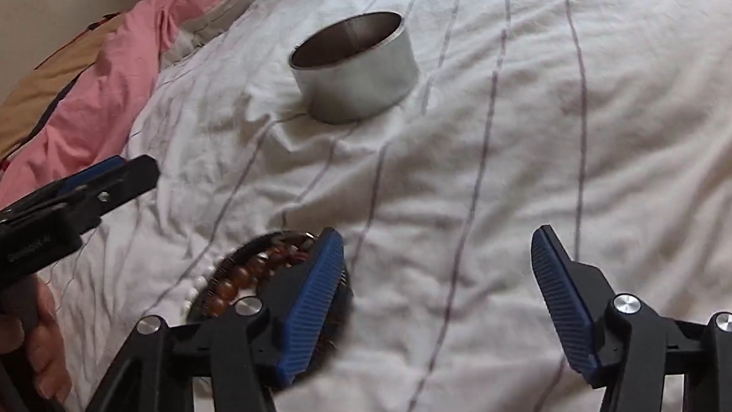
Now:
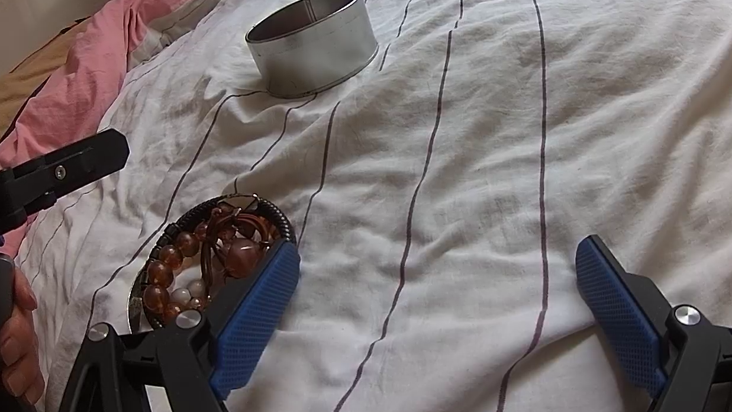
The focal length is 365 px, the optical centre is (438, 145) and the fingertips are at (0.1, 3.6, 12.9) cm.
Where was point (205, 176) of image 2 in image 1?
[251, 201]
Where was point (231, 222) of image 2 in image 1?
[285, 260]
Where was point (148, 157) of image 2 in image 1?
[187, 173]
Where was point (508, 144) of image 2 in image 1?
[547, 195]
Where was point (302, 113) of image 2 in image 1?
[349, 146]
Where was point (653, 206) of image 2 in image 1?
[673, 266]
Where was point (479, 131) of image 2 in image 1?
[521, 182]
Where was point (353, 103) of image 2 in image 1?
[403, 145]
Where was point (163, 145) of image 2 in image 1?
[204, 163]
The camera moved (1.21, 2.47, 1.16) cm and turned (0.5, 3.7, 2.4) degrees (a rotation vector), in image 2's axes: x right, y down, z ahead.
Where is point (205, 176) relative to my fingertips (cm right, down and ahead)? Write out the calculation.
In image 1: (251, 201)
Lens distortion: too large to triangulate
Depth by eye ≈ 19.8 cm
Right of the camera ≈ -14.8 cm
Down from the camera ≈ 2.0 cm
Offset = (right, down, depth) - fingertips = (-14.8, 2.0, 19.8) - (0.1, 3.6, 12.9) = (-14.9, -1.6, 6.9) cm
Is that point where the fingertips would close? no
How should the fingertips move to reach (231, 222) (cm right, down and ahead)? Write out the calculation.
In image 1: (285, 260)
Lens distortion: noticeable, but triangulation still works here
Corrected for the turn = (285, 260) rotated by (-0.5, -3.7, -2.4) degrees = (261, 274)
Parallax in y = 274 - 222 = 52 px
Pixels from centre = 274 - 145 = 129 px
Depth = (focal length × move down - pixels from centre × move ahead) / parallax = (365 × 2.47 - 129 × 1.16) / 52 = (901.55 - 149.64) / 52 = 751.91 / 52 = 14.5 cm
Right of the camera ≈ -9.4 cm
Down from the camera ≈ 3.5 cm
Offset = (right, down, depth) - fingertips = (-9.4, 3.5, 14.5) - (0.1, 3.6, 12.9) = (-9.5, -0.1, 1.6) cm
Is that point where the fingertips would close? no
